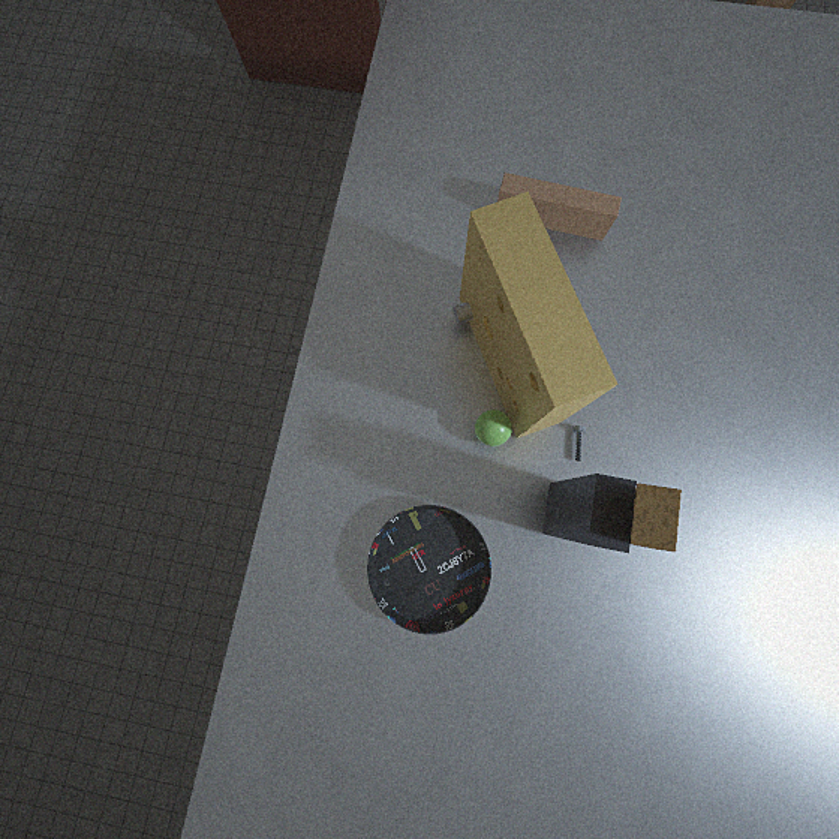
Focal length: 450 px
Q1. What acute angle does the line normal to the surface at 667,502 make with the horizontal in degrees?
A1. 68 deg

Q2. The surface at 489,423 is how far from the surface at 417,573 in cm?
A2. 18 centimeters

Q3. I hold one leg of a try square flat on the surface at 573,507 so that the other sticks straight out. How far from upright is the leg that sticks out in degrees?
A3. 90 deg

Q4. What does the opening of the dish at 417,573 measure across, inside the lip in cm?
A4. 12 centimeters

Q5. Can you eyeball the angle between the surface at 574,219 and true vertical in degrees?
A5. 0 deg

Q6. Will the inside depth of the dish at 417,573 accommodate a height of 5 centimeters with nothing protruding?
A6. no

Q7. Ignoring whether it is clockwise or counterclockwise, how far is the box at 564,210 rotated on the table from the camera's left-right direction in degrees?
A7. 15 deg

